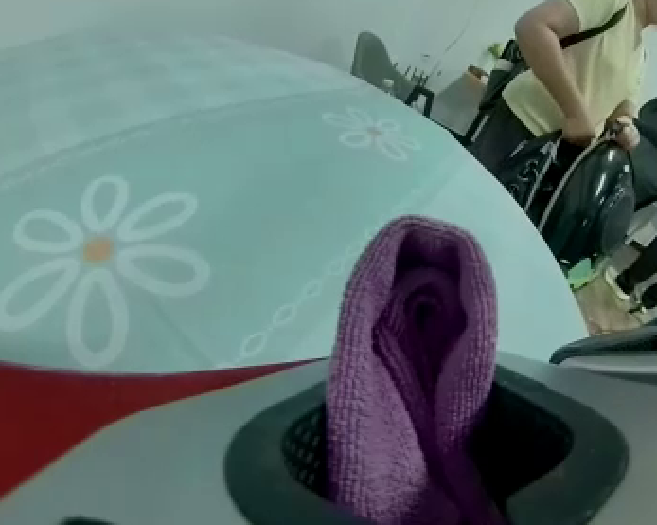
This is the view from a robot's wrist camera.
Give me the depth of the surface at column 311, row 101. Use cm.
Its depth is about 41.0 centimeters.
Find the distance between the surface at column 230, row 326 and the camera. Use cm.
The camera is 18.0 centimeters from the surface at column 230, row 326.
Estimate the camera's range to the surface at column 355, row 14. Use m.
1.051 meters, roughly.
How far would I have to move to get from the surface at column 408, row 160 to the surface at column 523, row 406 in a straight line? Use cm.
Roughly 35.7 centimeters in a straight line.
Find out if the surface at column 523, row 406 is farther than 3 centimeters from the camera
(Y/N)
Y
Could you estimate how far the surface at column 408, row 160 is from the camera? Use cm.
It's roughly 36.3 centimeters from the lens.
